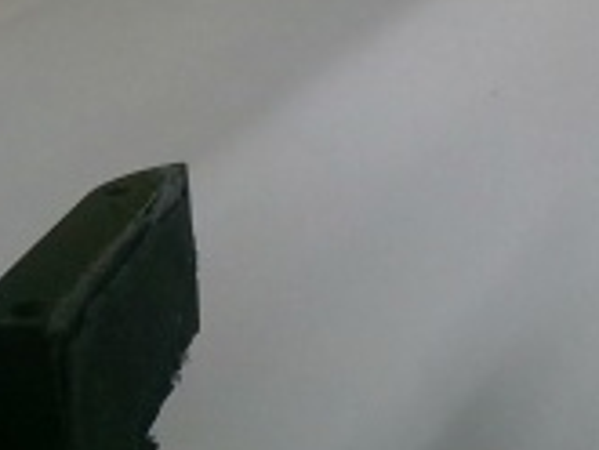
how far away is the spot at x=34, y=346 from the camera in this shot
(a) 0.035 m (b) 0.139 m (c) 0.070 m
(c) 0.070 m
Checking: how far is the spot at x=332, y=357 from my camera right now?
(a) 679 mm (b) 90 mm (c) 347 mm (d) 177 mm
(d) 177 mm
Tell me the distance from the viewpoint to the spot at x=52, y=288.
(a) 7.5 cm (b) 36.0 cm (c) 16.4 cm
(a) 7.5 cm
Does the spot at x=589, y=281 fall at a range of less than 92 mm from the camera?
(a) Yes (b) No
(b) No
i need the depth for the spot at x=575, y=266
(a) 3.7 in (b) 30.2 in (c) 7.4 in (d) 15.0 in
(c) 7.4 in
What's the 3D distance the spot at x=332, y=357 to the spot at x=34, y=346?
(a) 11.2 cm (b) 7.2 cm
(a) 11.2 cm
